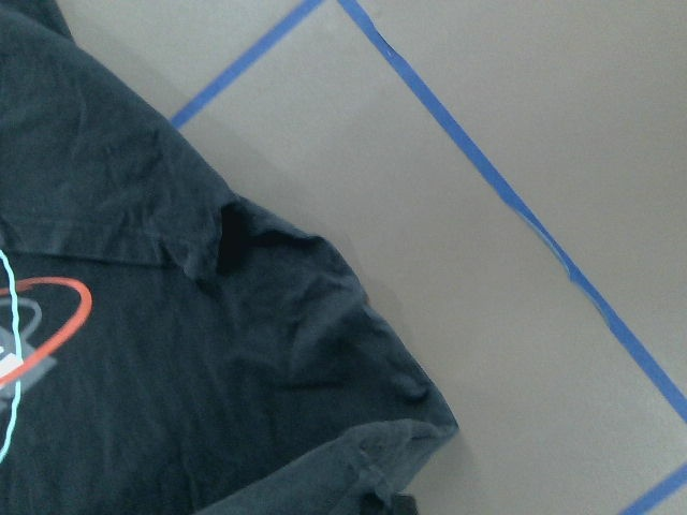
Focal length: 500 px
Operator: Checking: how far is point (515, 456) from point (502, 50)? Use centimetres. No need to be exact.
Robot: 27cm
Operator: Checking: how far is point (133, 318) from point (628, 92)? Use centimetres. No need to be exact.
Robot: 37cm
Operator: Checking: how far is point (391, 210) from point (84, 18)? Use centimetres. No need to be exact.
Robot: 27cm
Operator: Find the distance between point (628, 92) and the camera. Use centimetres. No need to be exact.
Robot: 33cm
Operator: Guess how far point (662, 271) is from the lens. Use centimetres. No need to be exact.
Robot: 32cm
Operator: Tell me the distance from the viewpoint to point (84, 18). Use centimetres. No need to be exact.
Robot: 37cm
